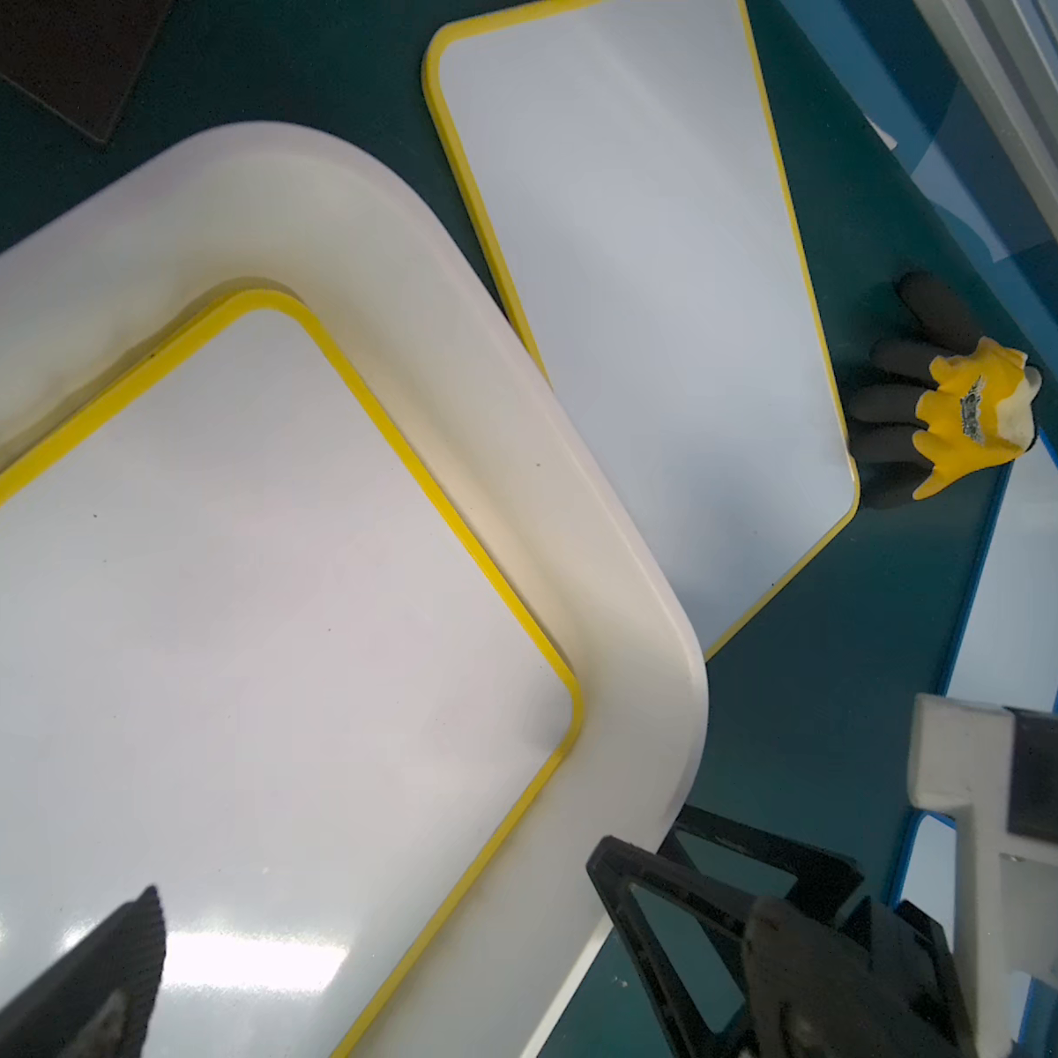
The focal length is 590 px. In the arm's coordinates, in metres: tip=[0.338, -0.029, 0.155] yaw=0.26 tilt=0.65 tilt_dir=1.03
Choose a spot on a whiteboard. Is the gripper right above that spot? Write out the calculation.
Whiteboard: at (599, 108)
Going straight down, the gripper lands at: (268, 690)
Gap right in the image ≈ 0.151 m
Gap up in the image ≈ 0.240 m
Image right, in the arm's axes = (cos(yaw), sin(yaw)) = (cos(0.26), sin(0.26)) = (0.966, 0.257)
Image up, in the arm's axes = (-sin(yaw), cos(yaw)) = (-0.257, 0.966)
Move = gap right × image right + gap up × image up = 0.151 × (0.966, 0.257) + 0.240 × (-0.257, 0.966) = (0.084, 0.271) m
New position = tip + move = (0.338, -0.029) + (0.084, 0.271) = (0.422, 0.242) m
Distance to move = √(0.084² + 0.271²) = 0.284 m
Lined up (within 0.02 m)? 0.284 ≥ 0.02, so no
